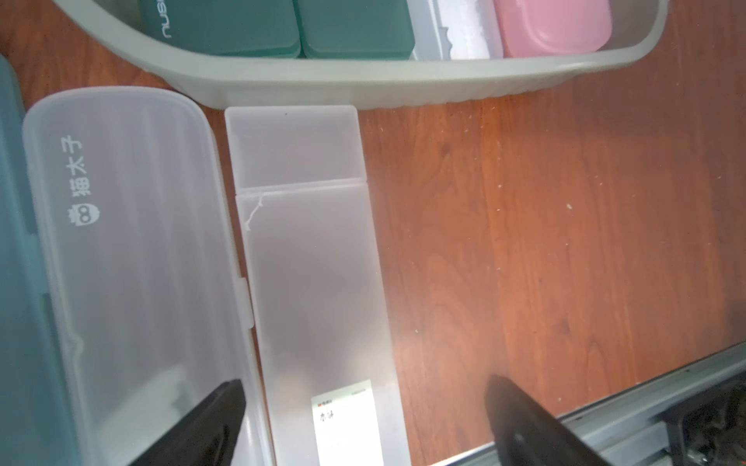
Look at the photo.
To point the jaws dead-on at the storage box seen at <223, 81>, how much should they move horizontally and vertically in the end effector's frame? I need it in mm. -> 53 millimetres to the left, then 93 millimetres up
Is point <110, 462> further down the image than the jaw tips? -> yes
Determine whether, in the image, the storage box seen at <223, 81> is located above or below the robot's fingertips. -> above
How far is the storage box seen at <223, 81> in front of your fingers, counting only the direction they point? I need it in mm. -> 49 millimetres
